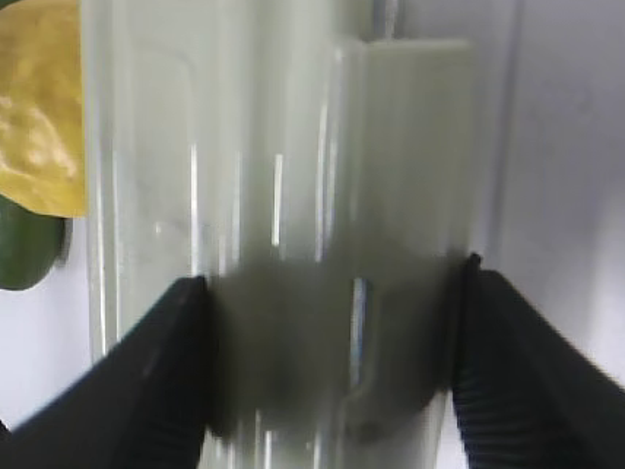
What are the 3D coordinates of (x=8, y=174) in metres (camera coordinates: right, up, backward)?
(-0.094, 0.019, -0.227)

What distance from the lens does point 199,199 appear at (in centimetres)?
12.5

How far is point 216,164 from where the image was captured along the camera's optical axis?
0.119 metres

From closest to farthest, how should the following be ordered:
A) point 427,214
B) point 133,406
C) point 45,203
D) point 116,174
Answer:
point 133,406
point 427,214
point 116,174
point 45,203

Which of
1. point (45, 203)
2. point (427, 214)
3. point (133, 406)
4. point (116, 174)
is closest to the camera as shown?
point (133, 406)

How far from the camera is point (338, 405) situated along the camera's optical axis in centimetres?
11.2

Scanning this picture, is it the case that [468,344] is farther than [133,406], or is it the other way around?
[468,344]

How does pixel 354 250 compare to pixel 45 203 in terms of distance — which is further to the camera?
pixel 45 203

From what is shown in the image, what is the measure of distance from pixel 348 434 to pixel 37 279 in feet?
0.918

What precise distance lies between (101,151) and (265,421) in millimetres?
65

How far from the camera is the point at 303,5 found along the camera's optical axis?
0.332 ft

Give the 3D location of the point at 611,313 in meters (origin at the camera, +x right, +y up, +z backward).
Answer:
(0.059, -0.015, -0.141)

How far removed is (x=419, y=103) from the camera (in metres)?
0.097

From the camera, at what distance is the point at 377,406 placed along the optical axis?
0.368ft

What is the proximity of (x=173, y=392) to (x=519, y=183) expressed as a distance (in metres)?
0.091

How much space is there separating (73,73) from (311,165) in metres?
0.142

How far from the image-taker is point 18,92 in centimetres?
21.6

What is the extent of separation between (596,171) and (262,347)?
73 mm

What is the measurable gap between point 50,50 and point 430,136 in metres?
0.159

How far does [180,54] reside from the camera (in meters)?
0.123

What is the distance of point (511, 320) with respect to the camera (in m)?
0.098

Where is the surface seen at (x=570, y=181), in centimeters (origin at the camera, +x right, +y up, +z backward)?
(5.2, 1.1, -14.3)

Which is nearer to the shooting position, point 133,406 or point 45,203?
point 133,406
